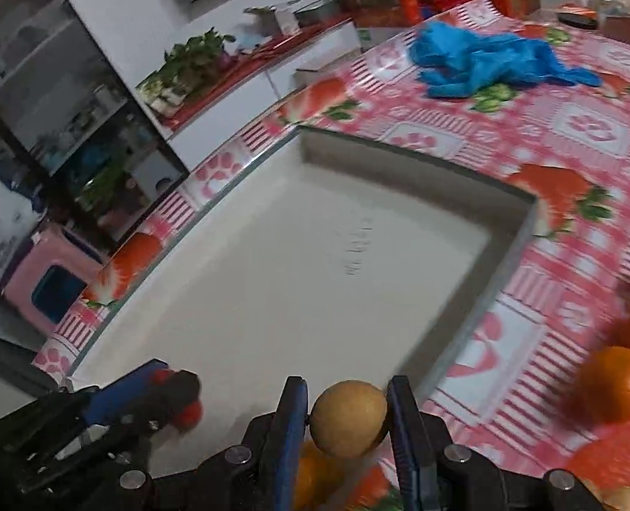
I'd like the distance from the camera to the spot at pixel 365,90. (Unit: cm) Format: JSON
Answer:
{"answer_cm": 36}
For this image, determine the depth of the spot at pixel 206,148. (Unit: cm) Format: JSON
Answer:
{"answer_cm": 148}
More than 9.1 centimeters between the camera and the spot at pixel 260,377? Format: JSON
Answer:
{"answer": true}
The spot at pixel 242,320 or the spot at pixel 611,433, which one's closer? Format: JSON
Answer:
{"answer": "spot at pixel 611,433"}
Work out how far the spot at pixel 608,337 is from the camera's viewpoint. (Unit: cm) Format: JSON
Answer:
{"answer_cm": 14}
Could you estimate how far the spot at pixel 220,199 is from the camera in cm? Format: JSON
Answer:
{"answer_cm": 28}
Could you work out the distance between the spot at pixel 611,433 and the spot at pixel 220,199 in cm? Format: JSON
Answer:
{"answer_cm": 30}
